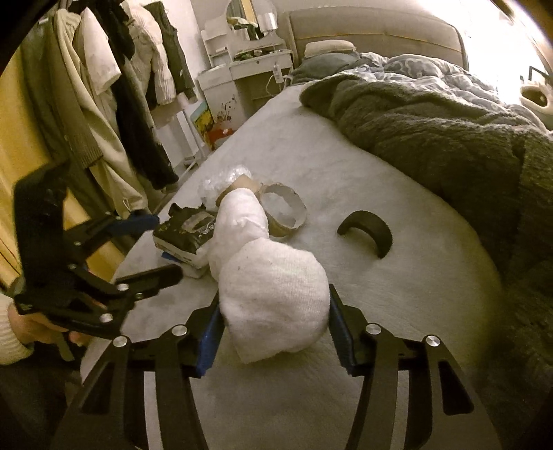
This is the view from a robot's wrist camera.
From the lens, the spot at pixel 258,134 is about 424 millimetres away.
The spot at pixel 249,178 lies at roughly 187 millimetres from the camera.
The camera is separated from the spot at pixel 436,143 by 154 millimetres.
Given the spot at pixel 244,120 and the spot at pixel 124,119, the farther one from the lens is the spot at pixel 244,120.
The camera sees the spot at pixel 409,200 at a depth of 188 millimetres.
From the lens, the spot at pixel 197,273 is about 180 millimetres away.
